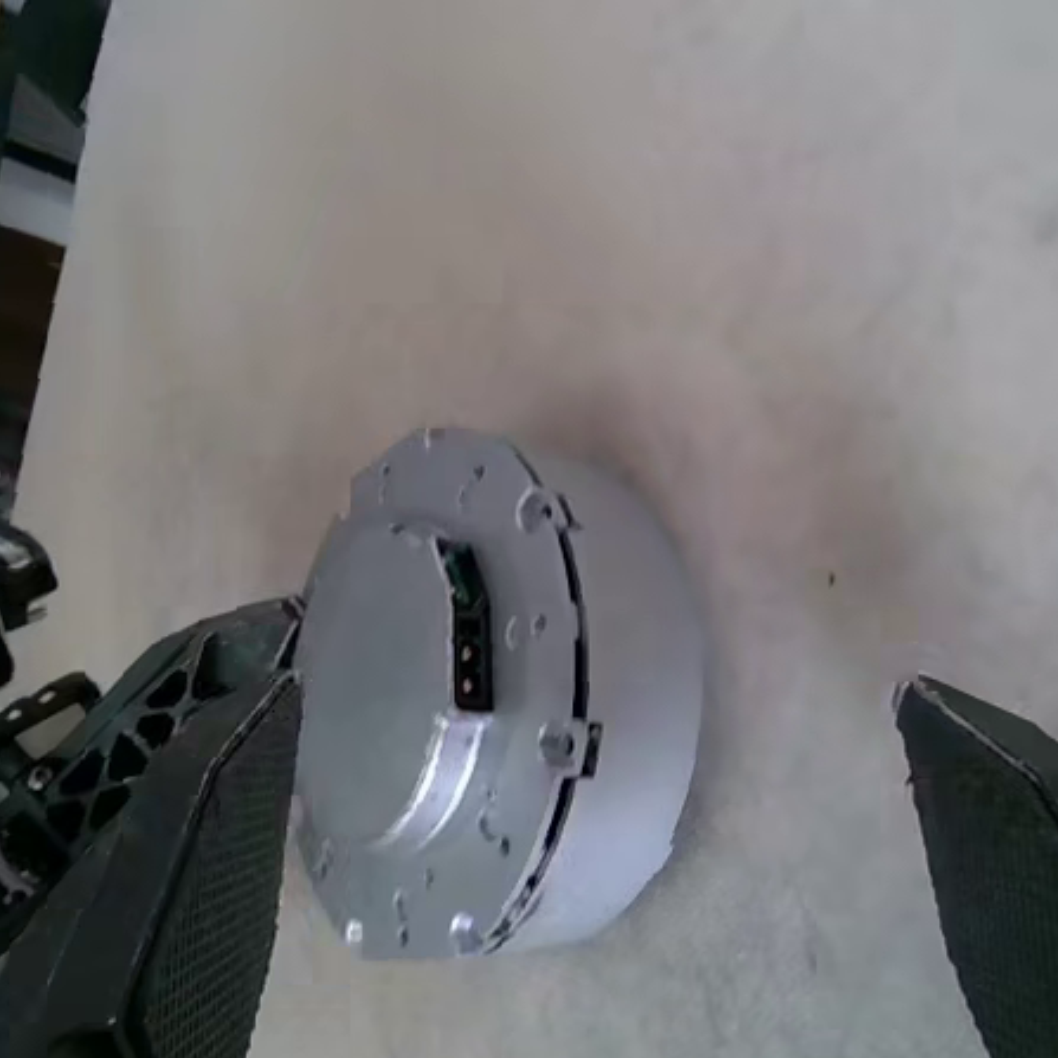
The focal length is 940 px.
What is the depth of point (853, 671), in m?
0.14
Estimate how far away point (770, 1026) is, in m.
0.14
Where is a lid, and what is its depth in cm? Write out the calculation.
Pixel: (420, 708)
Opposite edges: (499, 436), (499, 950)
Apparent span = 950 - 436 = 514 px
Real span ≈ 8.6 cm
Depth = focal length × real span / apparent span = 940 × 8.6 / 514 = 15.7 cm
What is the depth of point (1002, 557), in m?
0.12
